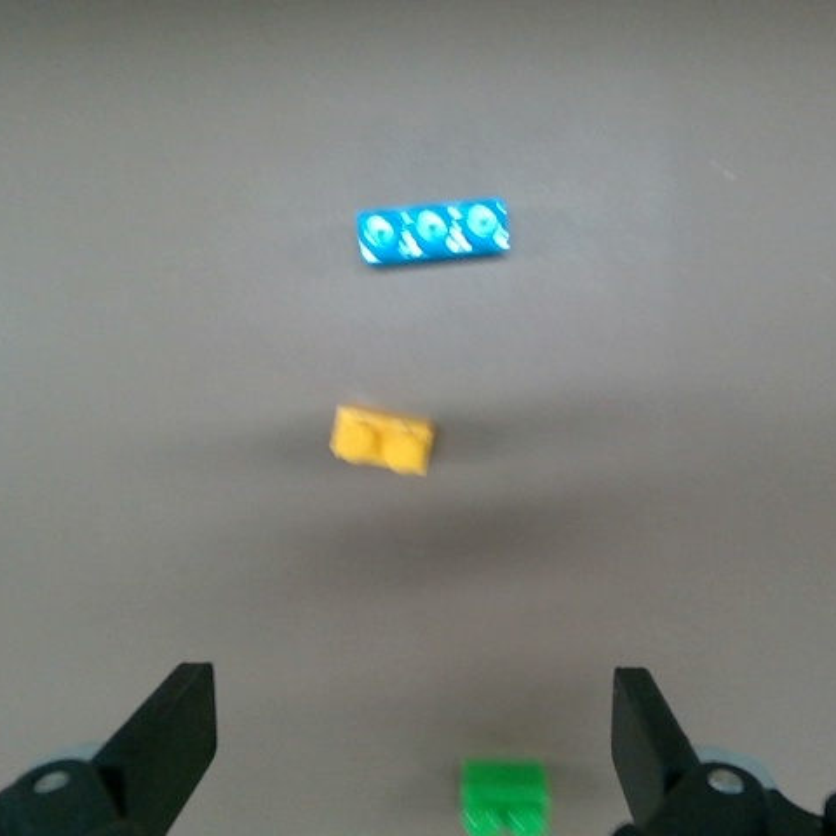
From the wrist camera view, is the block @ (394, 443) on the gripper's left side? Yep.
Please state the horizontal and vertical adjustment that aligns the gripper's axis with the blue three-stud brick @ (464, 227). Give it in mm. Right: 12 mm, up: 163 mm.
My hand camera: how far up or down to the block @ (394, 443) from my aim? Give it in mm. Up: 26 mm.
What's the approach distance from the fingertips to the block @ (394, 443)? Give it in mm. ~283 mm.
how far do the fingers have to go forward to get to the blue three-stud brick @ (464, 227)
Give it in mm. ~272 mm.
